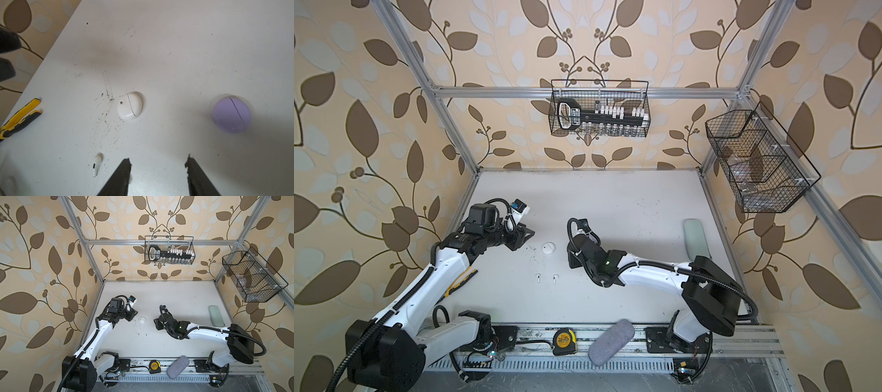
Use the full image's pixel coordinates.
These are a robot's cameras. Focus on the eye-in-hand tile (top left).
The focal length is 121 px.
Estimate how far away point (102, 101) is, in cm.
27.6
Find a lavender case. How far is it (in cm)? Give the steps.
Position in the image: (231, 115)
Opposite edges: (220, 128), (243, 101)
Size in the image = sqrt((243 - 220)^2 + (128 - 101)^2) = 35 px
Physical size: about 4.9 cm
Distance from the camera = focal length * physical size / size in the image = 121 * 4.9 / 35 = 16.9 cm
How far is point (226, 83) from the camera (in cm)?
21.0
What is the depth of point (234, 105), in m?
0.176
